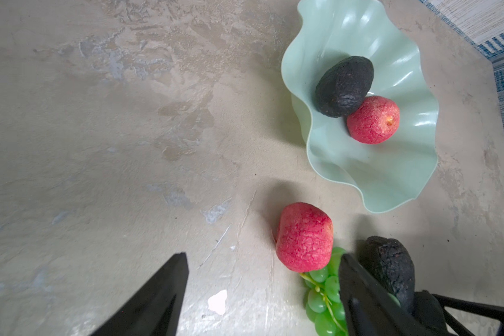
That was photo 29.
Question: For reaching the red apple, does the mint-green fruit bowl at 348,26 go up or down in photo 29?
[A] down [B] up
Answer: [A]

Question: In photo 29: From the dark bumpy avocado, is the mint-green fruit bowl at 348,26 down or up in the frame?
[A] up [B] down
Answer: [A]

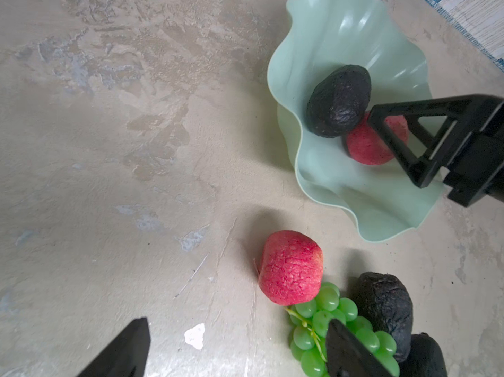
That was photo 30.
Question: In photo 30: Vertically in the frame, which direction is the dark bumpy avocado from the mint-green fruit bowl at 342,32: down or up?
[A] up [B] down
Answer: [B]

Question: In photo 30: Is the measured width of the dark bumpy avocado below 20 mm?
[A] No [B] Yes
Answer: [A]

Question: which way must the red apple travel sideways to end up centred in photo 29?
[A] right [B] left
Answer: [B]

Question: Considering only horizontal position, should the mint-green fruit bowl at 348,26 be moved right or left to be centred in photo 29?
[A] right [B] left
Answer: [B]

